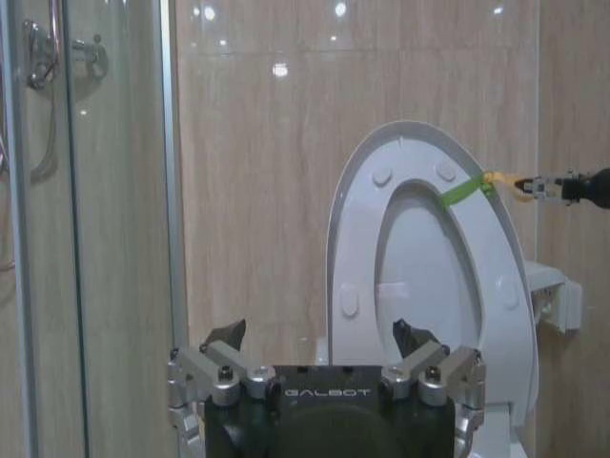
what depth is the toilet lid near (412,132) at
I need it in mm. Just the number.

701

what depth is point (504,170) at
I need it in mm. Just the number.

940

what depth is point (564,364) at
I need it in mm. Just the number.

857

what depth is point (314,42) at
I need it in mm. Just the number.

937

